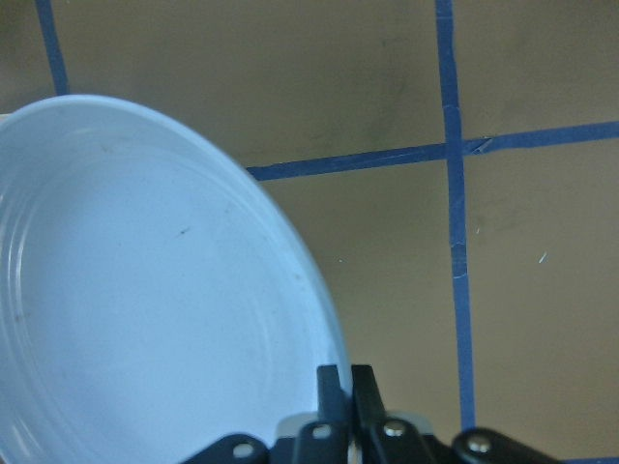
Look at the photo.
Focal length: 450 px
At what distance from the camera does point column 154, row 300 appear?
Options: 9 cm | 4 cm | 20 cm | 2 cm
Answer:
20 cm
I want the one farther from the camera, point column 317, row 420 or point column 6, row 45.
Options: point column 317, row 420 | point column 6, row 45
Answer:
point column 6, row 45
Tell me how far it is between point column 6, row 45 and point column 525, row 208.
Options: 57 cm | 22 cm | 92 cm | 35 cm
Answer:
35 cm
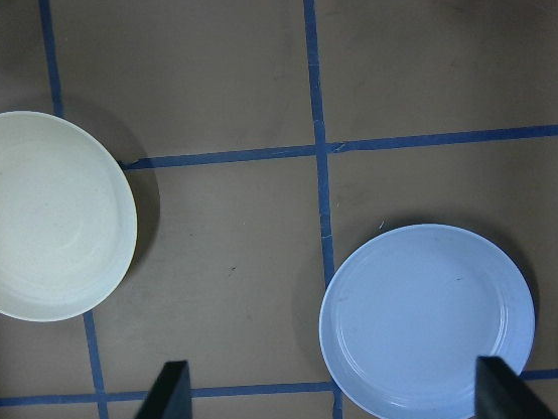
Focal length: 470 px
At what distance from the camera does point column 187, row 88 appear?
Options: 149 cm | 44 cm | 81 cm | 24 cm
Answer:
44 cm
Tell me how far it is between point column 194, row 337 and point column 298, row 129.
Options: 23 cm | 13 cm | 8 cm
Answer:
23 cm
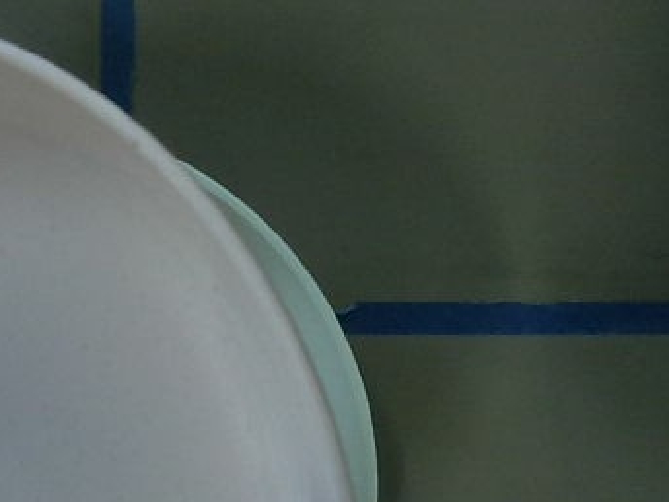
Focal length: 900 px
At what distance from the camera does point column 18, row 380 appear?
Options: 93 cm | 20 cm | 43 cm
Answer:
20 cm
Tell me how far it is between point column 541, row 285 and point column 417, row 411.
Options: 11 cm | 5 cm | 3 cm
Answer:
5 cm
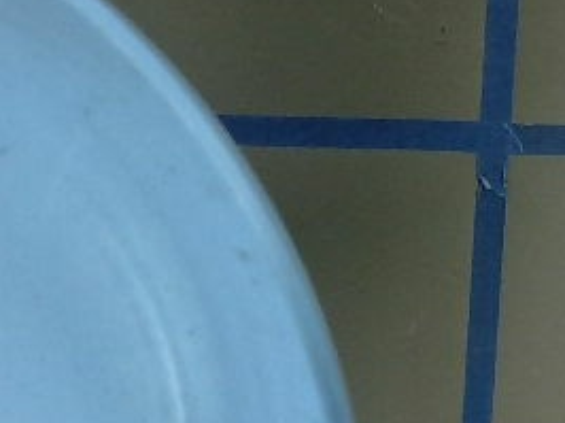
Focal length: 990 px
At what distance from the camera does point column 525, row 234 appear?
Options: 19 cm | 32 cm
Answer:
32 cm
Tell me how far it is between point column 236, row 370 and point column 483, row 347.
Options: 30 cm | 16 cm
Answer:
16 cm
